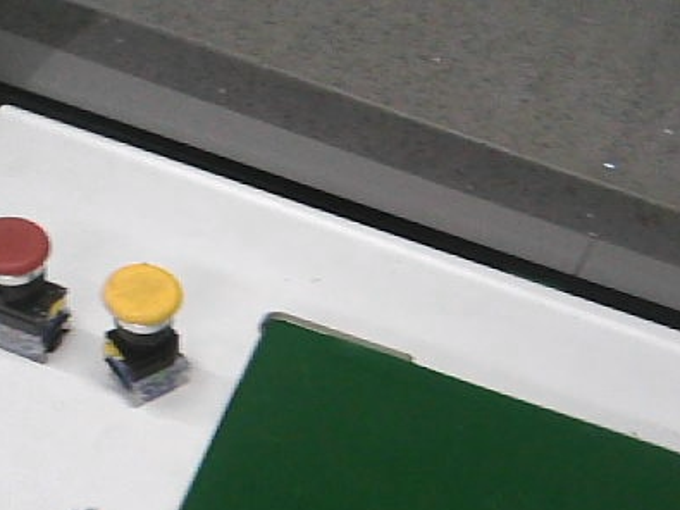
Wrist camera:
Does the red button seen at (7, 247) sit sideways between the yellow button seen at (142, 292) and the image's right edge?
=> No.
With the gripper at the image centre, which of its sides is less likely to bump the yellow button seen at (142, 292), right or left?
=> Right.
